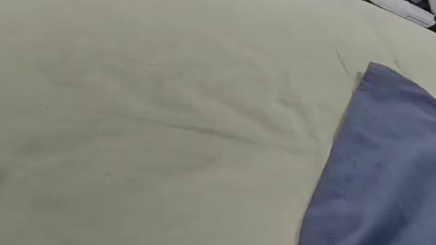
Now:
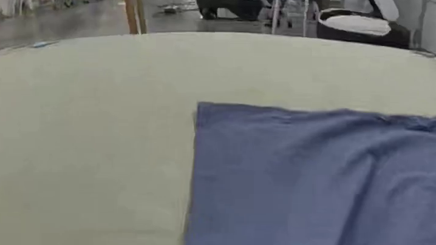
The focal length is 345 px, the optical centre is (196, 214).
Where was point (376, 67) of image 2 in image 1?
[432, 48]
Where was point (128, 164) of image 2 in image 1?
[177, 59]
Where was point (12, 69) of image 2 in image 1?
out of view
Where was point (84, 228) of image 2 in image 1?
[117, 115]
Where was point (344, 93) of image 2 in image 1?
[406, 60]
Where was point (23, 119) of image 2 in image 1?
out of view
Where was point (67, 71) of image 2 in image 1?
out of view
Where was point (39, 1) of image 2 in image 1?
out of view
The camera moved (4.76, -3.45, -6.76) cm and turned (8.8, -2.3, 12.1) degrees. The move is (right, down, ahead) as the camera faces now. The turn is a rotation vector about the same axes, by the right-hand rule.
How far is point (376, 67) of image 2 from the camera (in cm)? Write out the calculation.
Match in image 1: (432, 48)
Lens distortion: too large to triangulate
Depth ≈ 72.7 cm
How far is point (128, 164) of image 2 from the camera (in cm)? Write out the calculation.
Match in image 1: (177, 59)
Lens distortion: too large to triangulate
Depth ≈ 39.1 cm
